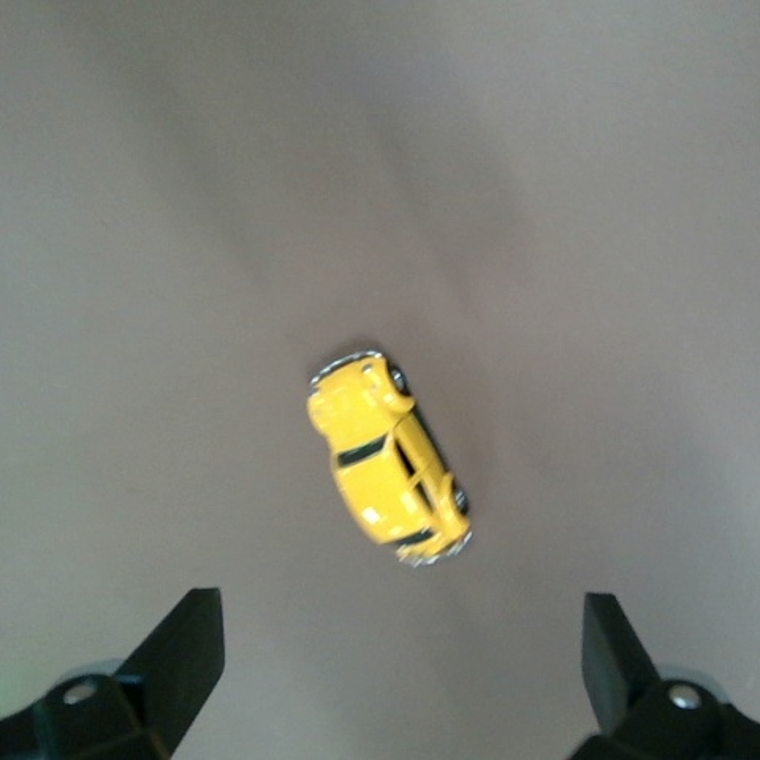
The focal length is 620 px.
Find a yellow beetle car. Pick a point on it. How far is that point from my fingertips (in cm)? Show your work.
Where the fingertips would meet: pixel (408, 605), depth ≈ 16.4 cm
Yellow beetle car: pixel (398, 483), depth ≈ 27.9 cm
Ahead = object depth - fingertip depth = 27.9 - 16.4 = 11.5 cm
Right of the fingertips ≈ -1.2 cm
Down from the fingertips ≈ -1.4 cm
Distance = sqrt(ahead^2 + right^2 + down^2) = sqrt(11.5^2 + (-1.2)^2 + (-1.4)^2) = 11.6 cm
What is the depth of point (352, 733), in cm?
37.6
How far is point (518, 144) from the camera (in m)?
0.257
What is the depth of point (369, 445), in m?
0.279
